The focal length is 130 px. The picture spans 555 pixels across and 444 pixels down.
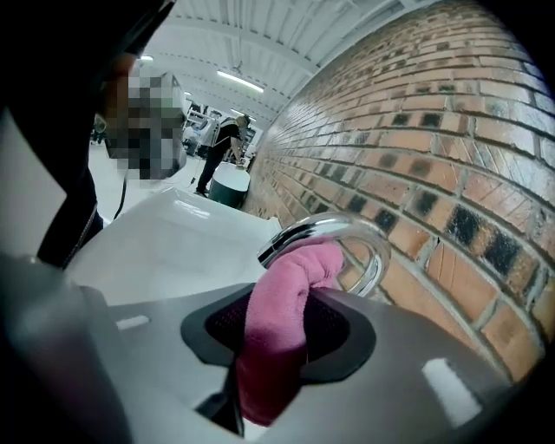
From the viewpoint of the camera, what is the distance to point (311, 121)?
68.4 cm

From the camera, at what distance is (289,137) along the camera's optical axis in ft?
3.41

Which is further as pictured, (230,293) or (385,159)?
(385,159)

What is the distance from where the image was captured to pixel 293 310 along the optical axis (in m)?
0.07

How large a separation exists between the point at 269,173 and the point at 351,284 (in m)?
1.14

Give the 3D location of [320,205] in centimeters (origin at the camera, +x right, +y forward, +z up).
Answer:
(12.5, 38.8, 4.4)

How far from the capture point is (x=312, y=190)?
0.45 m

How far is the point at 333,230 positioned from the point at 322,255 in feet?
0.07

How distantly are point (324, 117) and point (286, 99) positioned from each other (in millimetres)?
3537

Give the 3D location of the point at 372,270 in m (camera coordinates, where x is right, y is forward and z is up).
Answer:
(0.102, 0.121, -0.055)

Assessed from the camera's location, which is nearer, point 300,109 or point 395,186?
point 395,186

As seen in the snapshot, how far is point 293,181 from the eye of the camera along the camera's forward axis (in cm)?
62.7

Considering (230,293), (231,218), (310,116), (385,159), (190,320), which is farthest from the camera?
(310,116)

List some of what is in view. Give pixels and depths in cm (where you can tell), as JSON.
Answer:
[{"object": "pink cloth", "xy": [272, 363]}, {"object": "curved chrome faucet", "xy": [347, 230], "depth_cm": 9.2}]

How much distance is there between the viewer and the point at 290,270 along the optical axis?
3.41 inches

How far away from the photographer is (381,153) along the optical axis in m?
0.24

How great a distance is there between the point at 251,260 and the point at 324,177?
362mm

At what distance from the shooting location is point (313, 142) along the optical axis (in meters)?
0.57
